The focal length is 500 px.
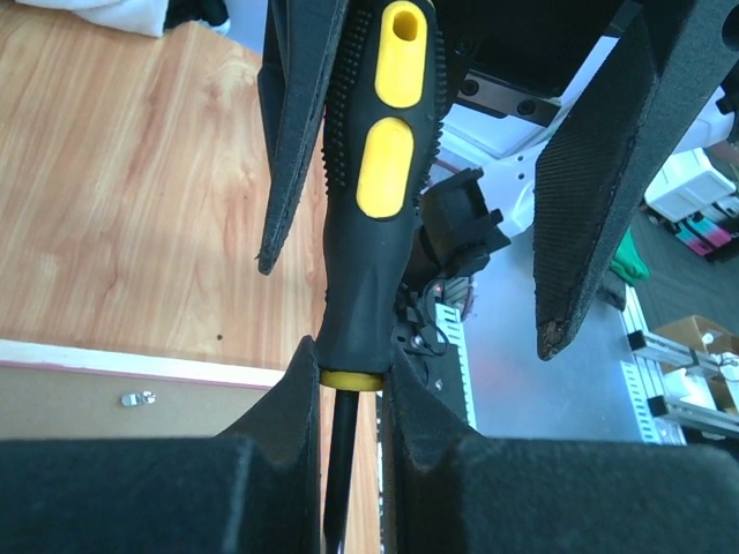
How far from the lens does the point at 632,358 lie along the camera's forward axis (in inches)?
31.66

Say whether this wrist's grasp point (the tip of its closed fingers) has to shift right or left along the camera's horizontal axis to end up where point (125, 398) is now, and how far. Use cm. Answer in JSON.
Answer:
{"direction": "left", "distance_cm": 16.8}

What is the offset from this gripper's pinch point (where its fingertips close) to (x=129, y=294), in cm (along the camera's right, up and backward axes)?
(-18.6, 0.6, -23.9)

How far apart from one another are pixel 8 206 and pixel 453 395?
0.438 m

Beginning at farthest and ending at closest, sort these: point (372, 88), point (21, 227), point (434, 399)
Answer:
point (21, 227) → point (372, 88) → point (434, 399)

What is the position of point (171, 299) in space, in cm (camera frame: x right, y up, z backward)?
(-16.3, -1.9, -40.7)

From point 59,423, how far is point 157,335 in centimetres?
9.3

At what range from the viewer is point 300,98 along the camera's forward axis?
0.336 ft

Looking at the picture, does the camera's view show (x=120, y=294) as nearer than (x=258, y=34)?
Yes

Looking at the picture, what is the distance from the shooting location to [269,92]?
0.148 metres

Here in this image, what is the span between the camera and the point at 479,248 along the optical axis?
1.522 ft

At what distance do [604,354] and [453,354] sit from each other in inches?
12.91

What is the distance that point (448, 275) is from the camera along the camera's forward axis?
49.4cm

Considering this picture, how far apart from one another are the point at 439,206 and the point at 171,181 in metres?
0.251

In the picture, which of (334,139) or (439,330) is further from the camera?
(439,330)

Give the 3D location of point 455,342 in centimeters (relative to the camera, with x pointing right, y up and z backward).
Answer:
(9.9, -7.6, -57.9)

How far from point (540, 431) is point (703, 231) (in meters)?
3.743

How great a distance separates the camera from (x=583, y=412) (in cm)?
66.4

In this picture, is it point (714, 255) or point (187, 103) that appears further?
point (714, 255)

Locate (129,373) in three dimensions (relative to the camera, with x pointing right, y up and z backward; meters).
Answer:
(-0.173, -0.070, -0.355)

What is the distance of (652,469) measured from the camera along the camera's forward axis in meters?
0.033

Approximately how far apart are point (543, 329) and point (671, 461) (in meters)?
0.091

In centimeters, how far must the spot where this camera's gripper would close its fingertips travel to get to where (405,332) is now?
38.8

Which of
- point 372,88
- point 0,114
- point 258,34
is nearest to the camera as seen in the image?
point 372,88

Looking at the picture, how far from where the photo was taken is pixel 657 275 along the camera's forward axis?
10.118 ft

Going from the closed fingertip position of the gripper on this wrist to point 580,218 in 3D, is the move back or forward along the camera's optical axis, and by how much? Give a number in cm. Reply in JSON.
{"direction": "back", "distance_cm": 3.0}

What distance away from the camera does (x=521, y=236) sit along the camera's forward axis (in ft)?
2.540
